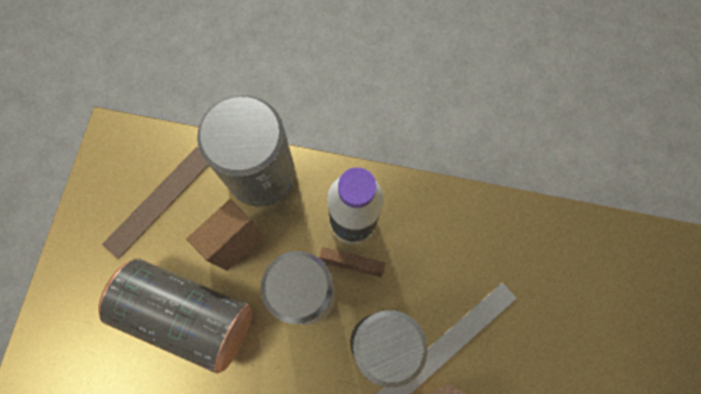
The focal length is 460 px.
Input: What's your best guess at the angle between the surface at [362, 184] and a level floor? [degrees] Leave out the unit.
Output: 0
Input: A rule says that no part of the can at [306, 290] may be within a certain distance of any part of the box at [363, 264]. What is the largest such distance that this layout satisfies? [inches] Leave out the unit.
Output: 0.4
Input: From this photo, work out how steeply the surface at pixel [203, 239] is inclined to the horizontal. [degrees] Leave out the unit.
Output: 0
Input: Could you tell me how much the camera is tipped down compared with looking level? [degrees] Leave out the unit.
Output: 74
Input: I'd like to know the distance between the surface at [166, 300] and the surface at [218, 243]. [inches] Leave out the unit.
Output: 2.7
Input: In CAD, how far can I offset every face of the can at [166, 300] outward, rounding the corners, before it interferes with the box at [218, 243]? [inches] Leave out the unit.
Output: 0.8
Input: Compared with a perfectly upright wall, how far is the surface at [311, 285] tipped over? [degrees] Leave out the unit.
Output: 90
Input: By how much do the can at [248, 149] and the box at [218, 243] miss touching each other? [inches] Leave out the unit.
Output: 0.5
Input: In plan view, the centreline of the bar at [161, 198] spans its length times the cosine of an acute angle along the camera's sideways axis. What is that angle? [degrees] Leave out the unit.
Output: 50
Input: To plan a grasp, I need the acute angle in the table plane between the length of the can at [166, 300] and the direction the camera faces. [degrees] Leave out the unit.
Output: 72
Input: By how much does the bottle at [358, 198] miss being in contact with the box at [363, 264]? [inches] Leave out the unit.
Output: 0.6
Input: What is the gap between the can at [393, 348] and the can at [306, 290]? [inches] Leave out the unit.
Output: 1.1
